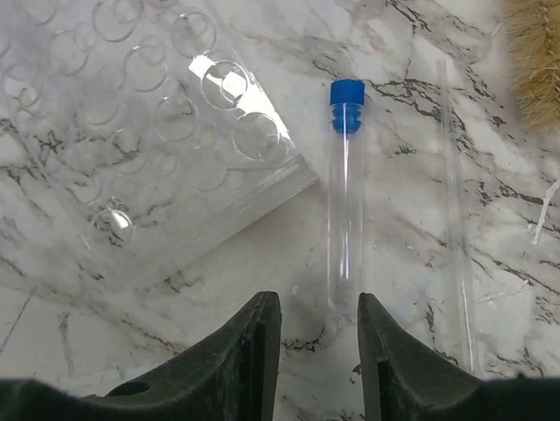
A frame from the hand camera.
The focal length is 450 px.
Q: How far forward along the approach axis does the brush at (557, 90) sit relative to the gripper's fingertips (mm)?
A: 52 mm.
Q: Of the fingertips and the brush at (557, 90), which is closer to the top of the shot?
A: The brush at (557, 90).
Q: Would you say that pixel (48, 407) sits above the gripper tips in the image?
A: No.
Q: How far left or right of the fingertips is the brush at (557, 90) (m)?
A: Right: 0.079 m.
